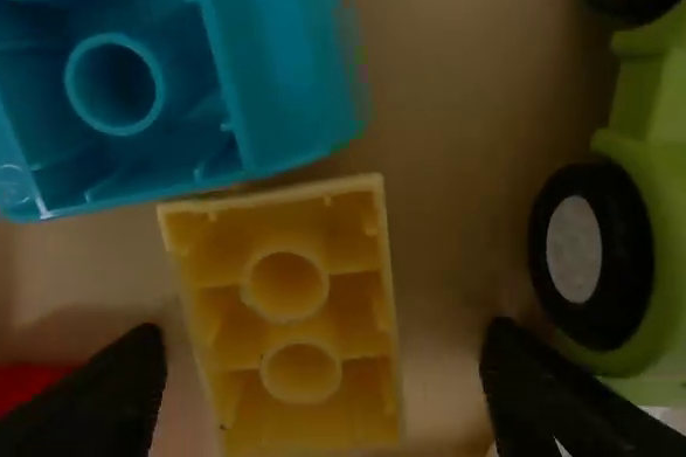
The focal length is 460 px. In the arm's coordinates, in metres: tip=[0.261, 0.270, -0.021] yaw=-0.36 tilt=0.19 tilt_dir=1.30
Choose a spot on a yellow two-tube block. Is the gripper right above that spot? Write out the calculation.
Yellow two-tube block: at (289, 323)
Where the gripper would land: (324, 346)
Gap right in the image: about -0.005 m
Gap up in the image: about 0.016 m
Image right, in the arm's axes = (cos(yaw), sin(yaw)) = (cos(-0.36), sin(-0.36)) = (0.936, -0.352)
Image up, in the arm's axes = (-sin(yaw), cos(yaw)) = (0.352, 0.936)
Move = gap right * image right + gap up * image up = -0.005 * (0.936, -0.352) + 0.016 * (0.352, 0.936) = (0.001, 0.017) m
Target = tip + move = (0.261, 0.270) + (0.001, 0.017) = (0.262, 0.287) m
Length of the move = sqrt(0.001^2 + 0.017^2) = 0.017 m
Lined up (within 0.02 m)? 0.017 < 0.02, so yes
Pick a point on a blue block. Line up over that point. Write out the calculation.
Blue block: at (276, 47)
Where the gripper would land: (324, 346)
Gap right in the image: about -0.005 m
Gap up in the image: about 0.059 m
Image right, in the arm's axes = (cos(yaw), sin(yaw)) = (cos(-0.36), sin(-0.36)) = (0.936, -0.352)
Image up, in the arm's axes = (-sin(yaw), cos(yaw)) = (0.352, 0.936)
Move = gap right * image right + gap up * image up = -0.005 * (0.936, -0.352) + 0.059 * (0.352, 0.936) = (0.016, 0.057) m
Target = tip + move = (0.261, 0.270) + (0.016, 0.057) = (0.277, 0.327) m
Length of the move = sqrt(0.016^2 + 0.057^2) = 0.059 m
Lined up before the move (within 0.02 m)? 0.059 >= 0.02, so no
